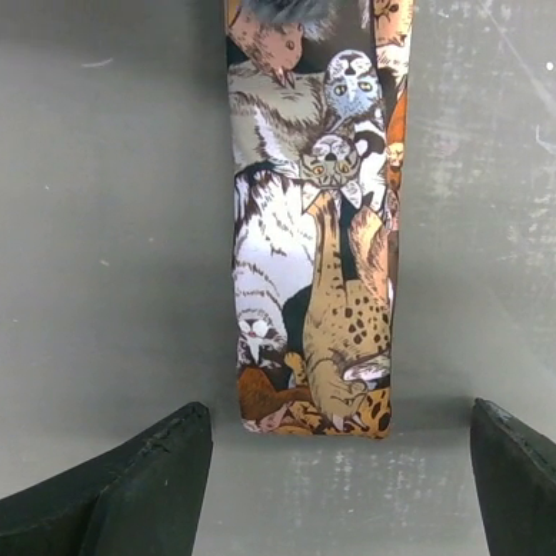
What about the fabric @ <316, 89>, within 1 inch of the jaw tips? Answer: no
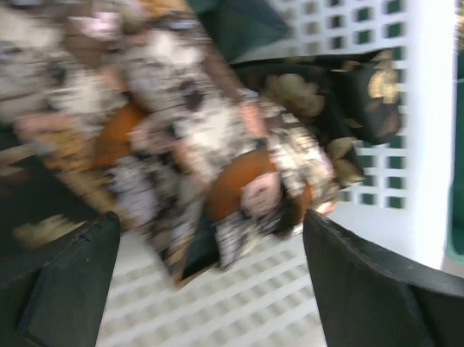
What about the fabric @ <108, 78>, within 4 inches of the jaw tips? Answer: yes
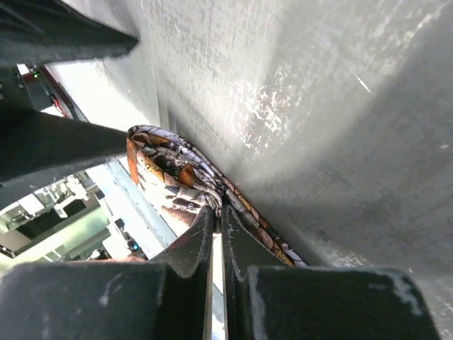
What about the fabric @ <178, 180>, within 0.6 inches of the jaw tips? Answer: no
